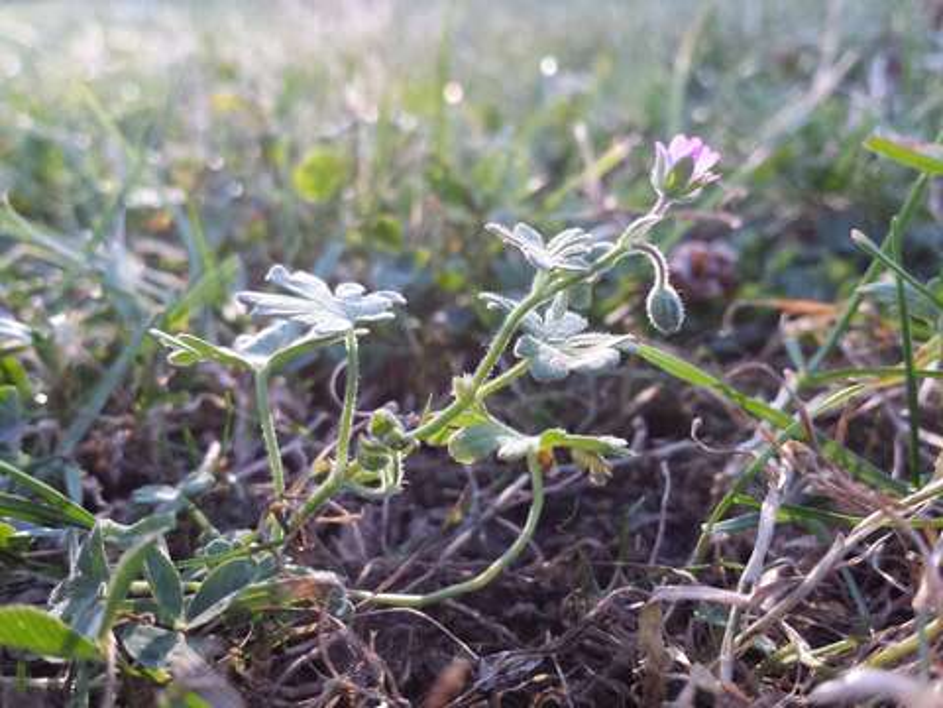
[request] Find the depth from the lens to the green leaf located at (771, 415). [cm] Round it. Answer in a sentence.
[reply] Looking through the camera, the green leaf located at (771, 415) is about 19 cm away.
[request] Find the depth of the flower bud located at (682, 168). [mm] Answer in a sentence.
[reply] The flower bud located at (682, 168) appears at a camera distance of 171 mm.
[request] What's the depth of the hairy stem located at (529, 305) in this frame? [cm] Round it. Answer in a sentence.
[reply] The range from the camera to the hairy stem located at (529, 305) is 17 cm.
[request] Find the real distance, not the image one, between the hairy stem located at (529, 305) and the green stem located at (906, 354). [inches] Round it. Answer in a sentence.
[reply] Measured in 3D, the distance from the hairy stem located at (529, 305) to the green stem located at (906, 354) is 2 in.
